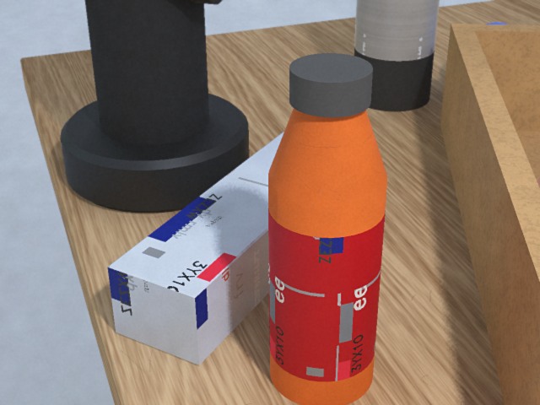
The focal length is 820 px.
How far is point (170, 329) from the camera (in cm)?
36.9
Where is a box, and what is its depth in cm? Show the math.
Location: (199, 267)
Edge pixels: (182, 209), (256, 305)
Span in pixels = √((256 − 182)² + (305 − 209)²) = 121 px
Actual span ≈ 6.0 cm
Distance from the camera = focal length × actual span ÷ span in pixels = 820 × 6.0 ÷ 121 = 40.7 cm
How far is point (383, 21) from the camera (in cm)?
58.4
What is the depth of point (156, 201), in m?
0.48
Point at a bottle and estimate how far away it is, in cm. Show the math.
Location: (326, 234)
Edge pixels: (268, 229), (383, 229)
Span in pixels = 383 − 268 = 115 px
Actual span ≈ 4.4 cm
Distance from the camera = focal length × actual span ÷ span in pixels = 820 × 4.4 ÷ 115 = 31.4 cm
